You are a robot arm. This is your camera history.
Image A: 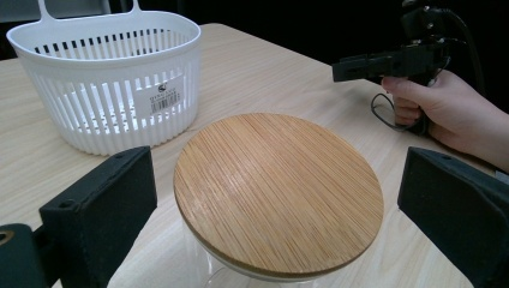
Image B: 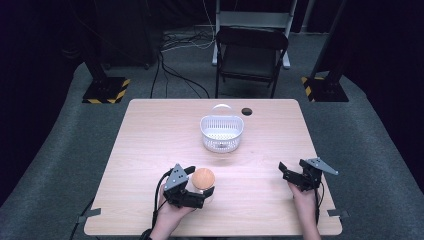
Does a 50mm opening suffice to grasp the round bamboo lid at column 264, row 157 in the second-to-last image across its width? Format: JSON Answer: {"value": false}
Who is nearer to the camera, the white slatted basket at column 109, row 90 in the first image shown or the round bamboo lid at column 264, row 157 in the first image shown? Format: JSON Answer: {"value": "round bamboo lid"}
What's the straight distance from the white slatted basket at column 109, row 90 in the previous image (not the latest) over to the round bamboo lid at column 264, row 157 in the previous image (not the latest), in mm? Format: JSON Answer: {"value_mm": 170}
